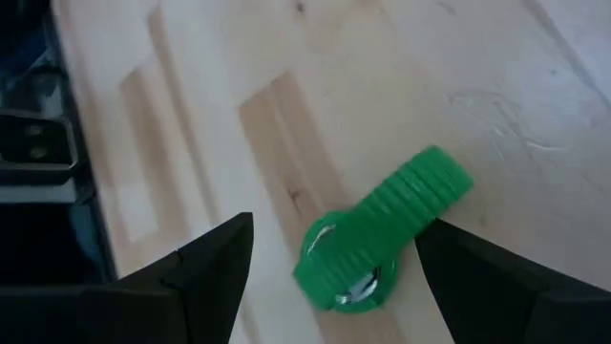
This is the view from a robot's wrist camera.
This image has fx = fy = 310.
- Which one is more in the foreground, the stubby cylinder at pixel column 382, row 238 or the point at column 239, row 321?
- The stubby cylinder at pixel column 382, row 238 is nearer the lens.
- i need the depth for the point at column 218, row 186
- 17 centimeters.
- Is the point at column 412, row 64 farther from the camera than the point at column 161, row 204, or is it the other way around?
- I'd go with the point at column 161, row 204.
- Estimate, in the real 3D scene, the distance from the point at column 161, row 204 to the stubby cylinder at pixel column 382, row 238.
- Looks like 15 centimeters.
